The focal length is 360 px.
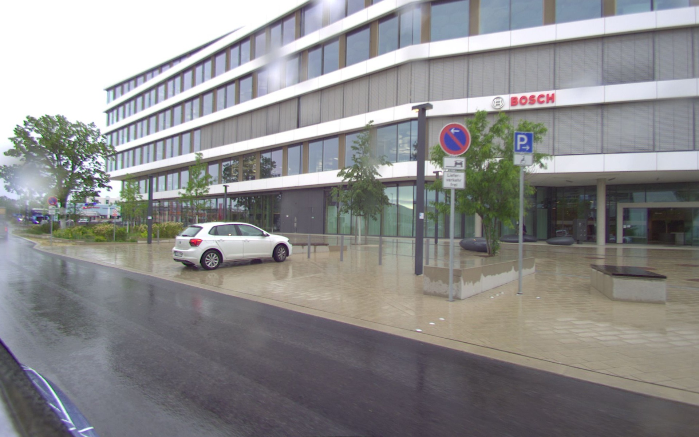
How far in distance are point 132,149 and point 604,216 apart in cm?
6458

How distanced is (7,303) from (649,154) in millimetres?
29303

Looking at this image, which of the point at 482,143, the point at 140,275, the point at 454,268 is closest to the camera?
the point at 482,143

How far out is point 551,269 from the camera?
11.1 m

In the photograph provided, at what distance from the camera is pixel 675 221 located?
45.5 meters

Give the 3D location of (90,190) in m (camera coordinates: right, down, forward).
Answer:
(-31.18, -3.24, 44.67)

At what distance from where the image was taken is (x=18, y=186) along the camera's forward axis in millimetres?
39615

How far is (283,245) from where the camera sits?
43.0 ft

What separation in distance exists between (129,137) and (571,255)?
6668 centimetres

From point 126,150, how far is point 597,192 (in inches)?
2621

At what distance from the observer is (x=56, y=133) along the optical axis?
44.2 meters

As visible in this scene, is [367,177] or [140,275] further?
[367,177]

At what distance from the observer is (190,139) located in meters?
48.6

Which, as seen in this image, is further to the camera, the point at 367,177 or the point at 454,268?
the point at 367,177

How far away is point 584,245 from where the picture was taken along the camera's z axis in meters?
24.3

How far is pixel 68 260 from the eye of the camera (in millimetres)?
15062

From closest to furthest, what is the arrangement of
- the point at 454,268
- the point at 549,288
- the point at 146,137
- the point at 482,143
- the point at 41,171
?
the point at 482,143, the point at 549,288, the point at 454,268, the point at 41,171, the point at 146,137

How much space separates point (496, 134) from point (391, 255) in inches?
346

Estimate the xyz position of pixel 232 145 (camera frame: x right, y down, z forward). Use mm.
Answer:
(-12919, -8027, 41921)

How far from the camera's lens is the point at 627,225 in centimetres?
2648

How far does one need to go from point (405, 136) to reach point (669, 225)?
48.5m

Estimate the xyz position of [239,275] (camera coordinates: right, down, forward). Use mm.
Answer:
(-3352, 1796, 11577)

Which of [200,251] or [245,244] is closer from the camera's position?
[200,251]
